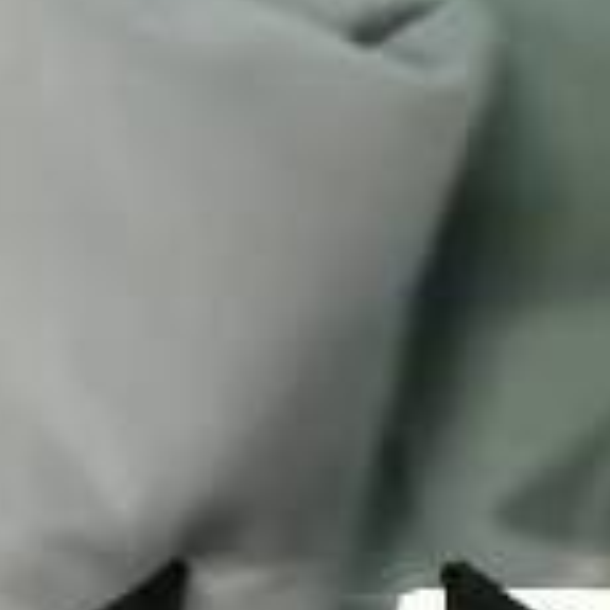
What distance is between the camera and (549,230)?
15.0cm

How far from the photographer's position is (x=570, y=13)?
0.441 feet

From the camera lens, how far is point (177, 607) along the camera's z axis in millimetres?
177

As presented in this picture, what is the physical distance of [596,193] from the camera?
0.144 meters

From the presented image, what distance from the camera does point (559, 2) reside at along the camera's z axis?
134mm

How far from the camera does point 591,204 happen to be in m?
0.145
